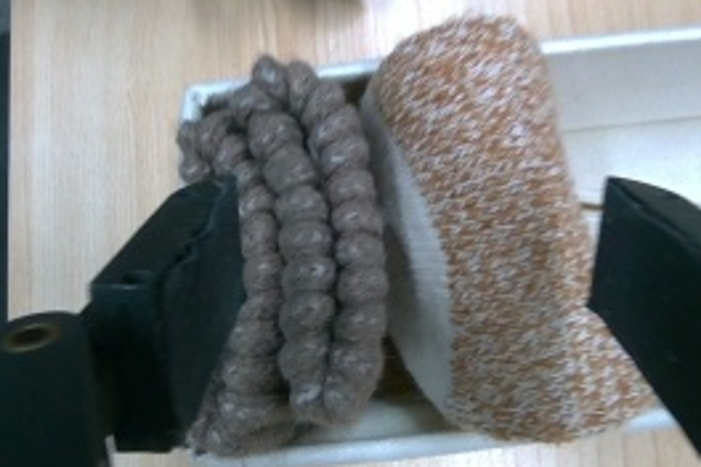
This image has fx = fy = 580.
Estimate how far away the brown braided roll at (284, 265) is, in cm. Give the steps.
Physical span ≈ 9.3 cm
Opposite edges: (277, 64), (290, 435)
Apparent span = √((290 - 277)² + (435 - 64)²) = 371 px
Distance = focal length × physical span / apparent span = 580 × 9.3 / 371 = 14.5 cm
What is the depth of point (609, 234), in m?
0.092
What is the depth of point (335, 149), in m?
0.139
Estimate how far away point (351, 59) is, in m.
0.261
